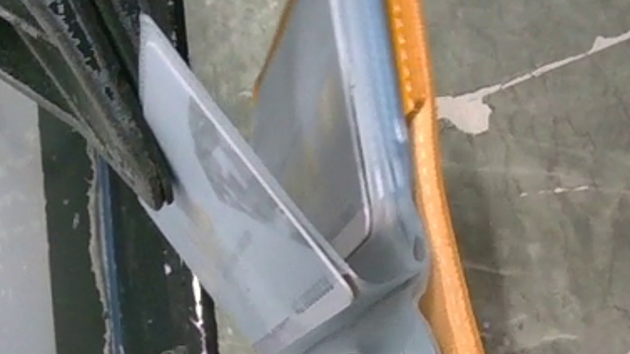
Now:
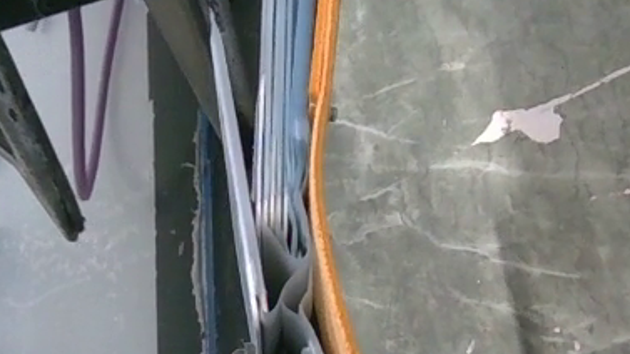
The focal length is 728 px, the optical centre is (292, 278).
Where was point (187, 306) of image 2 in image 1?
[86, 283]
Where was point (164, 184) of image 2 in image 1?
[52, 148]
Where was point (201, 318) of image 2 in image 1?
[103, 296]
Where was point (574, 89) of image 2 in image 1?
[503, 80]
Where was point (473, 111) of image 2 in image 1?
hidden
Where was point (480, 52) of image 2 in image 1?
hidden
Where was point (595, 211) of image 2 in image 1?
[525, 207]
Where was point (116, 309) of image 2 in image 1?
[2, 282]
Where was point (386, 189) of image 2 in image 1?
hidden
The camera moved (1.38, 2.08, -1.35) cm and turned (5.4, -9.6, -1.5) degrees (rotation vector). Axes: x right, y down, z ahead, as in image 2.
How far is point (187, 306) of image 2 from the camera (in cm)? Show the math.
In image 1: (86, 283)
Lens distortion: small
Without the rotation = (86, 283) rotated by (-5.4, 9.6, 1.5) degrees = (211, 347)
Disparity in y = 347 - 306 = 41 px
Pixels from centre = 347 - 278 = 69 px
Depth = (focal length · move down - pixels from centre · move ahead) / disparity = (728 · 2.08 - 69 · (-1.35)) / 41 = (1514.24 - (-93.15)) / 41 = 1607.39 / 41 = 39.2 cm
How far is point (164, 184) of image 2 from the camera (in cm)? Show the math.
In image 1: (52, 148)
Lens distortion: small
Without the rotation = (52, 148) rotated by (-5.4, 9.6, 1.5) degrees = (186, 217)
Disparity in y = 217 - 184 = 33 px
Pixels from centre = 217 - 278 = -61 px
Depth = (focal length · move down - pixels from centre · move ahead) / disparity = (728 · 2.08 - (-61) · (-1.35)) / 33 = (1514.24 - 82.35) / 33 = 1431.89 / 33 = 43.4 cm
